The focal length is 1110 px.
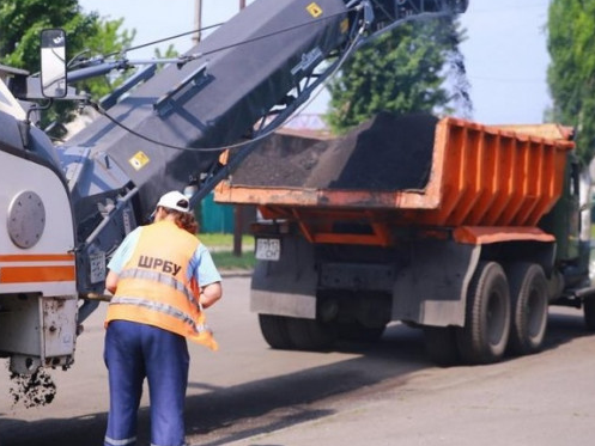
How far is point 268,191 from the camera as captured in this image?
11121 millimetres

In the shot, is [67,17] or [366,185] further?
[67,17]

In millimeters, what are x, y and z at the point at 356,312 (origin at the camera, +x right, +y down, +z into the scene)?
(625, 959, 11908)

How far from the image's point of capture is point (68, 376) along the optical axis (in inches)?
405

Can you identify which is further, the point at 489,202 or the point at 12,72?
the point at 489,202

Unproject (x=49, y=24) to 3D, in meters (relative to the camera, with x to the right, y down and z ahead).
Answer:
(-3.87, -3.11, 17.23)

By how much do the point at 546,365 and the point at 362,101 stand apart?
16914mm

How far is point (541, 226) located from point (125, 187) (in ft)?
24.4

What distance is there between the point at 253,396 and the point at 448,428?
2.26m

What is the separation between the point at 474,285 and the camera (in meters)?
11.3

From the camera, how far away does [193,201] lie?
27.3 ft

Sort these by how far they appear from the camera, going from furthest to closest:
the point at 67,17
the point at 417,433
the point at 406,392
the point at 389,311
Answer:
the point at 67,17
the point at 389,311
the point at 406,392
the point at 417,433

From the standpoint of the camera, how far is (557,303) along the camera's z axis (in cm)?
1427

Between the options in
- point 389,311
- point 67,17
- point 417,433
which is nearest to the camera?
point 417,433

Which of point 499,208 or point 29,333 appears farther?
point 499,208

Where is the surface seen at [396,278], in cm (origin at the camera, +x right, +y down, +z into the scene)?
(100, 56, 1127)

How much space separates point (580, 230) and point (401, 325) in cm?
268

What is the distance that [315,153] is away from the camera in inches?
465

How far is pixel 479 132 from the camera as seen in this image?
11.3 meters

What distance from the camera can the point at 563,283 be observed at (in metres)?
13.9

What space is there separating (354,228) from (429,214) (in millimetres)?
926

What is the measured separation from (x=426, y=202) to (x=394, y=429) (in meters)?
3.05

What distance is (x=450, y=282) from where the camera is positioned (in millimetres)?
11051
